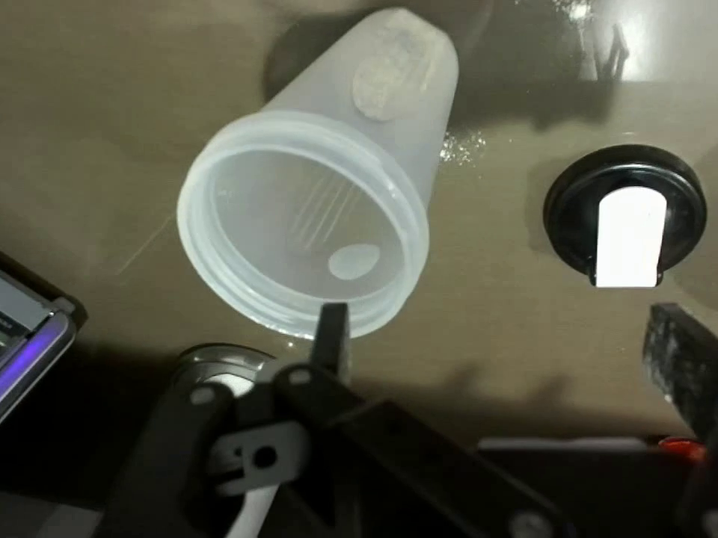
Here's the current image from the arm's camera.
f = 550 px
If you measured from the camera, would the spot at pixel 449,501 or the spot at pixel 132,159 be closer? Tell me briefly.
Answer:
The spot at pixel 449,501, I think.
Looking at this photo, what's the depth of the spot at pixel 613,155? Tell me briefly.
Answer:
Estimated at 31.9 centimetres.
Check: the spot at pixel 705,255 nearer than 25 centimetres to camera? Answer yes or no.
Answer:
no
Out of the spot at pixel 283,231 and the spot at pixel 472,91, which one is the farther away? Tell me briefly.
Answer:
Farther: the spot at pixel 472,91
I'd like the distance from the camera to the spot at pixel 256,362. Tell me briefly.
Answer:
It's 56.7 centimetres away.
